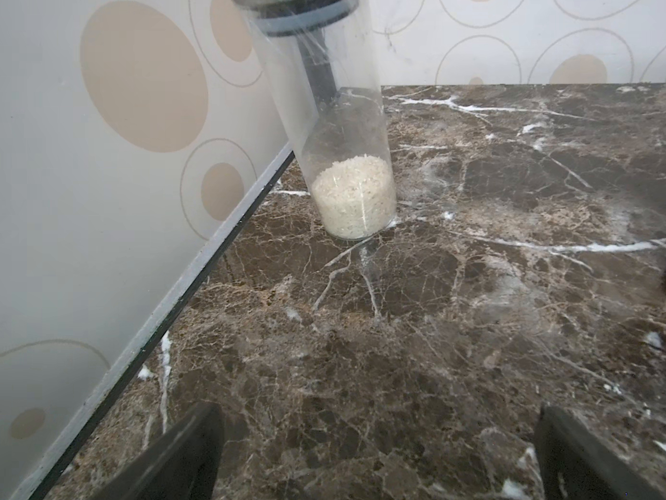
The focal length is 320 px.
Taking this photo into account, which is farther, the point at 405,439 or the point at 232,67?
the point at 232,67

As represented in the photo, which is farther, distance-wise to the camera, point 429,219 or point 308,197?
point 308,197

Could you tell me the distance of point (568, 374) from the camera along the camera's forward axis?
0.152 m

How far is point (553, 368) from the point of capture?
0.511 ft

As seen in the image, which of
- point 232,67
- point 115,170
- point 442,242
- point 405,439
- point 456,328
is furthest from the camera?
point 232,67

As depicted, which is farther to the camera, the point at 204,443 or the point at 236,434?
the point at 236,434

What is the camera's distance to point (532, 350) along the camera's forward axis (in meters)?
0.164

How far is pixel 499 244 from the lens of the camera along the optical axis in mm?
210

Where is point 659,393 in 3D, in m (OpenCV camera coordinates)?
(0.156, 0.065, 0.136)

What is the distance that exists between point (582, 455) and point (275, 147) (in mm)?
417

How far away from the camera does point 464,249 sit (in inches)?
8.53

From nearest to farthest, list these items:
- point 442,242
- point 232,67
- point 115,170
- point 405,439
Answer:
point 405,439 < point 442,242 < point 115,170 < point 232,67

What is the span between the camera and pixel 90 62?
24.8cm

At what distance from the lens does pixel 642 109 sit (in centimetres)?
25.2

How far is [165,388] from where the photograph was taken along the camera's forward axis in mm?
217

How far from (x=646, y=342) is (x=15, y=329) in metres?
0.375

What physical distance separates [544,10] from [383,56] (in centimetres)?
18.7

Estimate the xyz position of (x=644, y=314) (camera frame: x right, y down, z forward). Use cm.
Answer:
(17.2, 3.3, 15.7)

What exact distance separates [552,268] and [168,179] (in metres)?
0.317

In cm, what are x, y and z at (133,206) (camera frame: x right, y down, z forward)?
(-16.0, -3.4, 28.8)

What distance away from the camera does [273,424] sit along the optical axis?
0.601 feet

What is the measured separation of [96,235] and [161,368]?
0.113 meters

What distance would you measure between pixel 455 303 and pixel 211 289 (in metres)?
0.177
